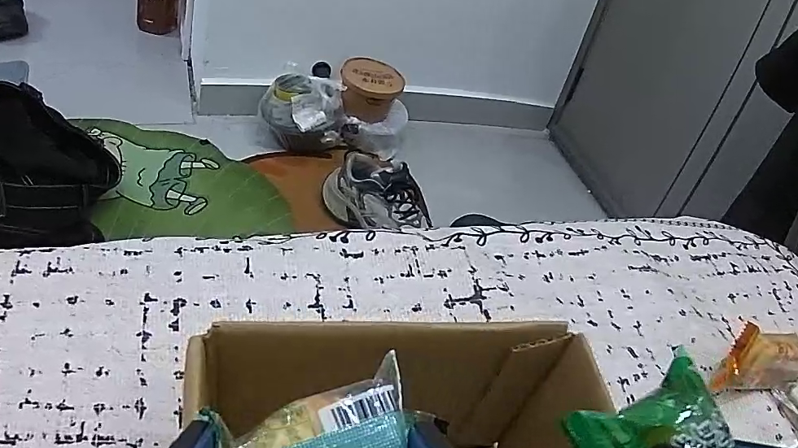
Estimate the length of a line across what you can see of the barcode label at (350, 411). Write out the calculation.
Real size ≈ 2.0 cm
Edge pixels: (320, 422), (394, 396)
Apparent size = sqrt((394 - 320)^2 + (422 - 396)^2) = 78 px
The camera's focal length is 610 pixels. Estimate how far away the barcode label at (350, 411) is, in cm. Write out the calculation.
Distance from the camera = focal length * real size / apparent size = 610 * 2.0 / 78 = 15.6 cm
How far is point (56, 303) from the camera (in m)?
0.32
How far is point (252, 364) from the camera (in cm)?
22.7
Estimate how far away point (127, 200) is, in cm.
106.5
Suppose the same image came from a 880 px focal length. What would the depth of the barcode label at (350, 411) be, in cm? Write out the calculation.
Distance from the camera = focal length * real size / apparent size = 880 * 2.0 / 78 = 22.6 cm
